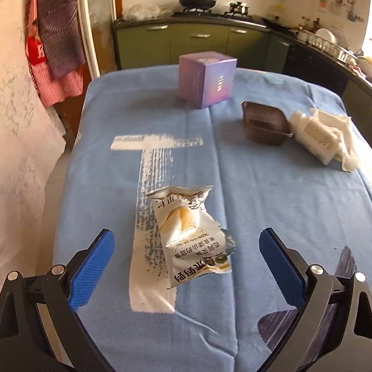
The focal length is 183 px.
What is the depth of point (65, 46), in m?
0.538
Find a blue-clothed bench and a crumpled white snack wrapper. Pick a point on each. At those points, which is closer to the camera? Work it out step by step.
Blue-clothed bench: pixel (275, 194), depth ≈ 18.3 cm
Crumpled white snack wrapper: pixel (190, 234), depth ≈ 13.2 cm
Depths: 13.2 < 18.3
Closer: crumpled white snack wrapper
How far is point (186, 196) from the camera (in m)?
0.148
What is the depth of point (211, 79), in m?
0.232
